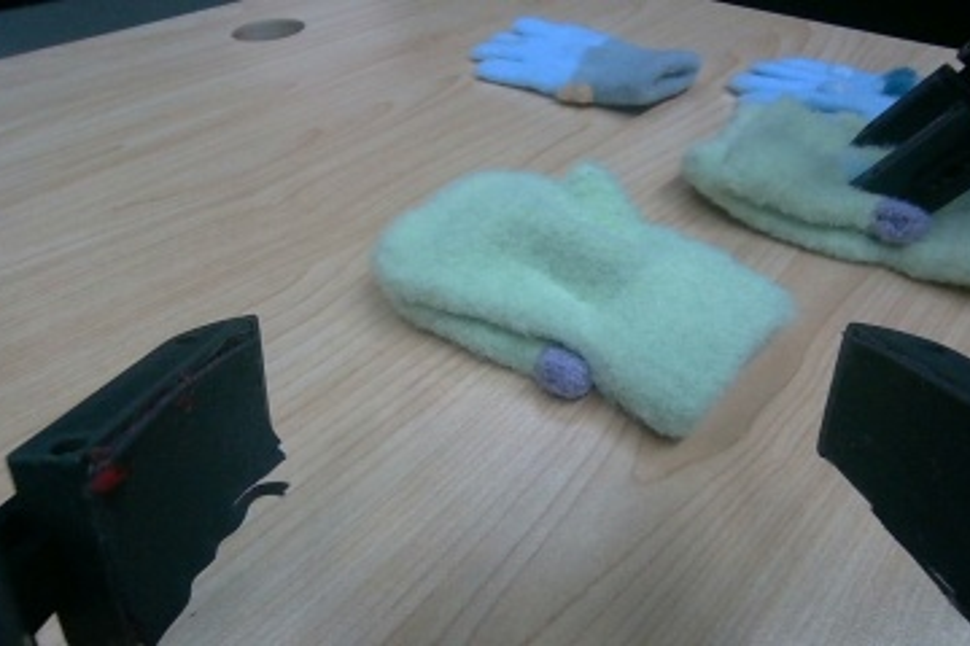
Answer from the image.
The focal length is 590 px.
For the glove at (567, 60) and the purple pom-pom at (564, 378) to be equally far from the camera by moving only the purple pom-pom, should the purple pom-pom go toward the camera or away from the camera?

away from the camera

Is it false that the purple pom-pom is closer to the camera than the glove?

no

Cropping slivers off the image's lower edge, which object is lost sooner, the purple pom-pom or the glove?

the purple pom-pom

